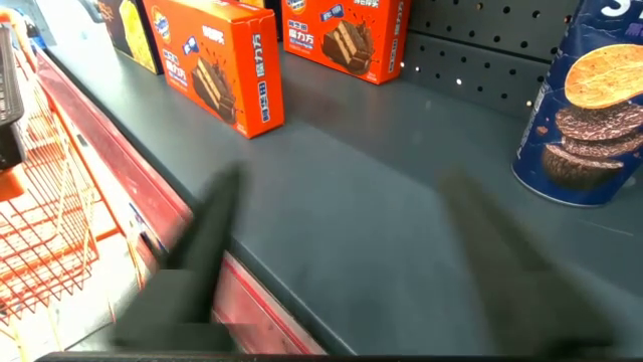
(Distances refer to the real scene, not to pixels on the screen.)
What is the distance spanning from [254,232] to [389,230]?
9.3cm

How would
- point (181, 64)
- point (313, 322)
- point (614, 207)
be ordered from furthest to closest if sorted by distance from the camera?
point (181, 64), point (614, 207), point (313, 322)

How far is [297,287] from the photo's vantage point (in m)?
0.196

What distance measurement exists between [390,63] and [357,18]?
0.217ft

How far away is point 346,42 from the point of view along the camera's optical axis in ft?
1.364

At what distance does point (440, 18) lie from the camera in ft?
1.176

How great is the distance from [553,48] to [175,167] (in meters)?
0.366

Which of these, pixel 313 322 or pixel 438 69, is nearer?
pixel 313 322

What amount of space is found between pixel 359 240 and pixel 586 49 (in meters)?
0.186

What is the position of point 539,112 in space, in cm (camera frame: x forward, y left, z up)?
(24.2, -16.0, 5.1)

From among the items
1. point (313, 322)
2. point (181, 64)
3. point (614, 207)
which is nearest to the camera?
point (313, 322)

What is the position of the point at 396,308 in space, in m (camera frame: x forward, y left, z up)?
(0.187, -0.042, -0.073)

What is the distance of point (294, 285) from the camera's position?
197mm

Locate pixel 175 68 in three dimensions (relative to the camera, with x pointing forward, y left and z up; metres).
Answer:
(0.365, 0.165, 0.125)

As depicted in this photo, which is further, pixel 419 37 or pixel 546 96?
pixel 419 37

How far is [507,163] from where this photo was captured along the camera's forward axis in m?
0.286

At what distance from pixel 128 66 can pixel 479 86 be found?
0.449m

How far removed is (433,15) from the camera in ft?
1.182

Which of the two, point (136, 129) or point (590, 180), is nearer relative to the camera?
point (590, 180)

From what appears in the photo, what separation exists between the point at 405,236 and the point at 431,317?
0.056 metres

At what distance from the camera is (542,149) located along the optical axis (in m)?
0.246

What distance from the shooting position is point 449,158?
290 millimetres

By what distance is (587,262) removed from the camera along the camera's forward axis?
212 millimetres
